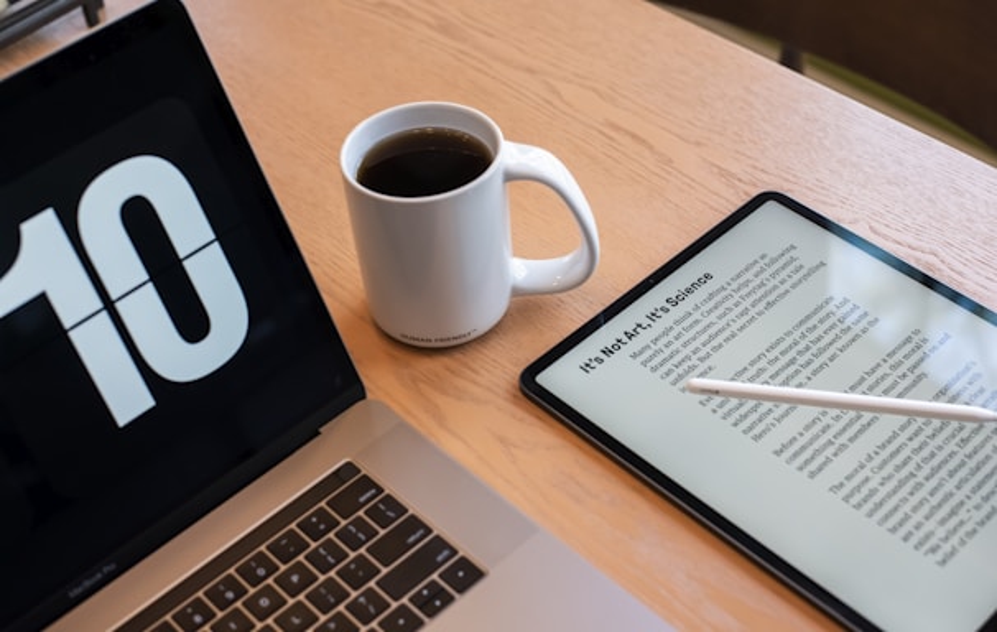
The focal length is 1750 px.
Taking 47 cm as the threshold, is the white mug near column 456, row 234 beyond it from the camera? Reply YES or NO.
YES
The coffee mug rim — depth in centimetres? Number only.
85.1
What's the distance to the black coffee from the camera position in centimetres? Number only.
84.4
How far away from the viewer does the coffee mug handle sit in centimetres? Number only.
84.1
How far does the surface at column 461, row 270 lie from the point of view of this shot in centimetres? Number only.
83.6
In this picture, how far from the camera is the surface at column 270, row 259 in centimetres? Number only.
81.2
